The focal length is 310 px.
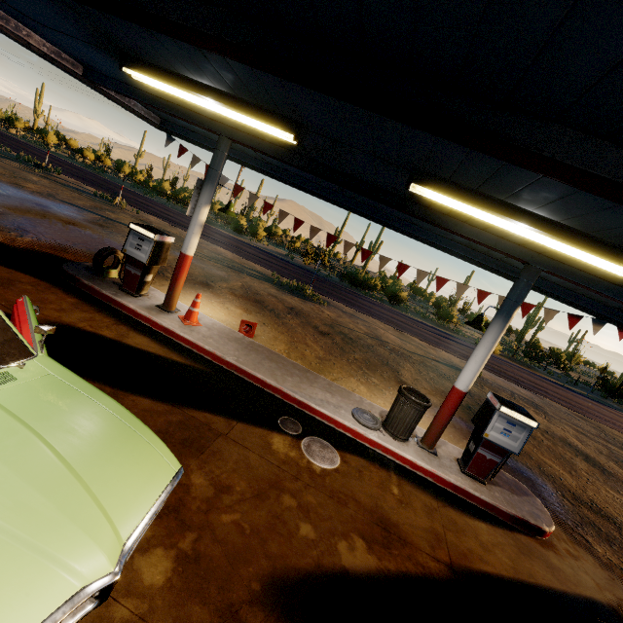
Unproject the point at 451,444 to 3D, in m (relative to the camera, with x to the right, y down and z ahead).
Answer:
(3.05, 2.90, 6.80)

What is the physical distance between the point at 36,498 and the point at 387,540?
3.76 m

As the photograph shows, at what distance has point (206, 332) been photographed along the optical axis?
6.88 meters

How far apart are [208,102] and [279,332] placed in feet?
20.0

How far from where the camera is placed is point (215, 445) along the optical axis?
13.7ft

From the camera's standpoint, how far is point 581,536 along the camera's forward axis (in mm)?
5934

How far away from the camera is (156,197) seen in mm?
31453

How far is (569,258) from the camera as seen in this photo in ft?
15.6

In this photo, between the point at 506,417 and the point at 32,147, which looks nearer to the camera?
the point at 506,417

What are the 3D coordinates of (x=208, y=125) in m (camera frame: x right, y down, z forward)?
(-2.05, -3.73, 6.23)

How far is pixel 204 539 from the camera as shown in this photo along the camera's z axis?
3008mm

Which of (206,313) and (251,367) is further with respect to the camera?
(206,313)

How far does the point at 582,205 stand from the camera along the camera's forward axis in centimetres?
294

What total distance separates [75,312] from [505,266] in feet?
30.4

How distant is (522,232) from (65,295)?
7871mm

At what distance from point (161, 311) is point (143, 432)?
469 centimetres

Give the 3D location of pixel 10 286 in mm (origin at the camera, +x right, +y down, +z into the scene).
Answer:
(-5482, -452, 5668)

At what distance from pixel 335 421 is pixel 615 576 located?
5.26 metres

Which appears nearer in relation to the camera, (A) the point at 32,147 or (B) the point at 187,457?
(B) the point at 187,457

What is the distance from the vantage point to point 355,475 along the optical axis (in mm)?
4820

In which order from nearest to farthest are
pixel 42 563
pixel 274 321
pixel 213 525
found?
pixel 42 563 → pixel 213 525 → pixel 274 321

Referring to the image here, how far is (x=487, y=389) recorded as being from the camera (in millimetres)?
12438

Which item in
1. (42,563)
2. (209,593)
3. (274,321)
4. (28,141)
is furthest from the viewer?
(28,141)
